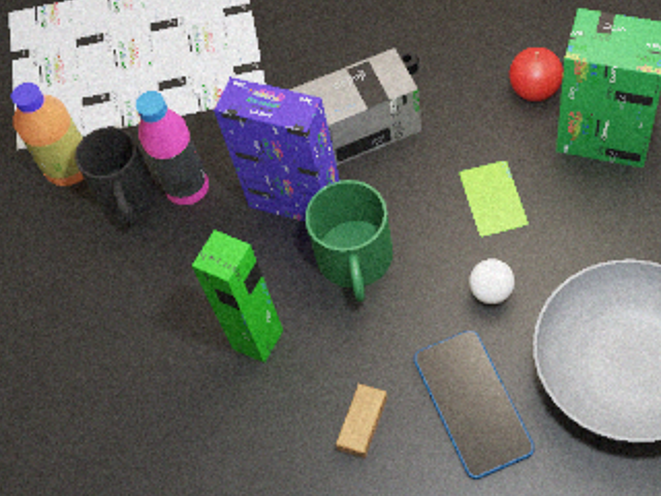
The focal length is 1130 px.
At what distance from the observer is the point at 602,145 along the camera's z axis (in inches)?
48.05

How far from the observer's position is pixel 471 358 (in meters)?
1.139

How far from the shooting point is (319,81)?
1.245m

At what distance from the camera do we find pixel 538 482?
3.528ft

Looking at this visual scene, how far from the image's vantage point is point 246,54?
4.519 feet

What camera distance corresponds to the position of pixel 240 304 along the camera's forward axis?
1062mm

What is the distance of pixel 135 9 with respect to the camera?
1.434 metres

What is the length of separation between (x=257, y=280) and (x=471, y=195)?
0.294 m

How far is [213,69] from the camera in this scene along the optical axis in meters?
1.373

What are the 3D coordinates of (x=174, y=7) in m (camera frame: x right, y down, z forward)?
(-0.191, -0.296, 1.428)

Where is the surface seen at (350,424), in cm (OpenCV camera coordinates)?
(1.9, 17.5, 111.0)

